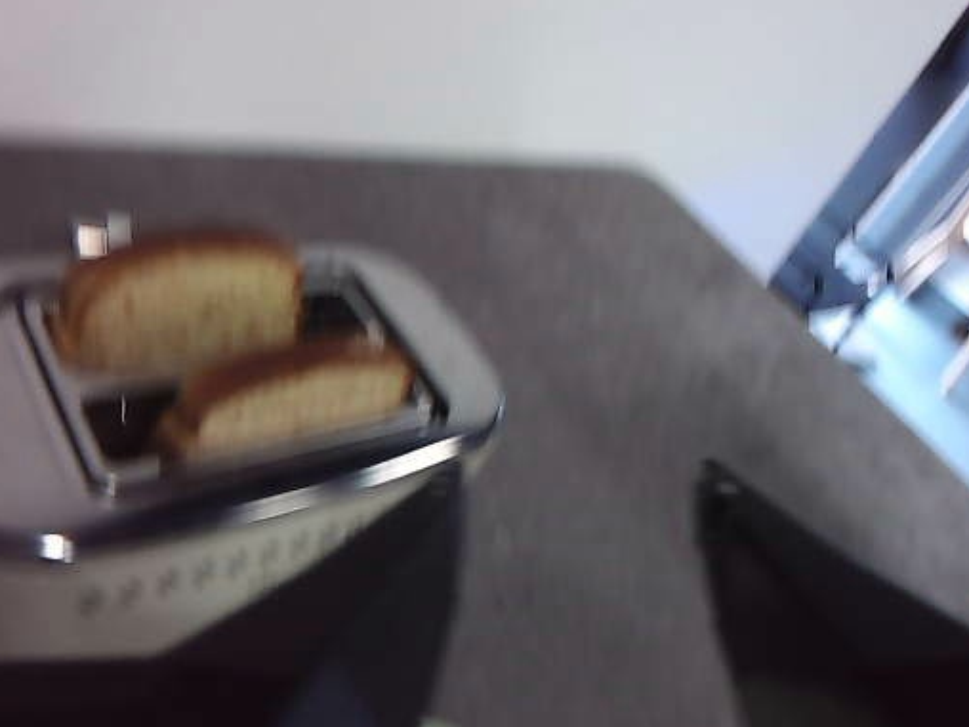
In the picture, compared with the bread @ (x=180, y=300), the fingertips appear lower.
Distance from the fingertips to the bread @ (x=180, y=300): 30.6 centimeters.
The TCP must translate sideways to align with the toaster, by 16.8 centimeters to the left.
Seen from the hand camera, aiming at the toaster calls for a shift down.
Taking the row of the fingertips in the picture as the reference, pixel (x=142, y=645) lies below it.
